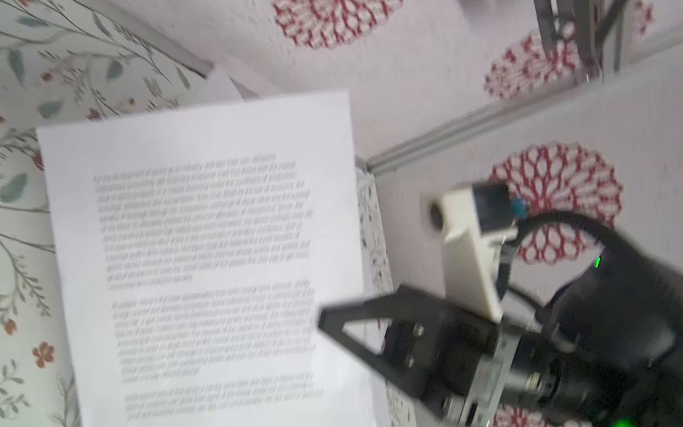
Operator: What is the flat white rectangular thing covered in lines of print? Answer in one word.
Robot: Paper
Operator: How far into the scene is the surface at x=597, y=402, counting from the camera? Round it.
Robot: ~12 inches
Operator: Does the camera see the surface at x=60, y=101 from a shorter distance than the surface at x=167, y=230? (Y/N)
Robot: N
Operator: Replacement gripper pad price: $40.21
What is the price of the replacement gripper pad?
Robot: $40.21
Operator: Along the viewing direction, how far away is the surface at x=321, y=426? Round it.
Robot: ~11 inches
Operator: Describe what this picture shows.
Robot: A black robot arm with a gripper is next to a printed white page lying on a floral-patterned surface, with red round designs on the pale surfaces around it.
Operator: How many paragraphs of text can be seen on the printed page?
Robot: Three paragraphs
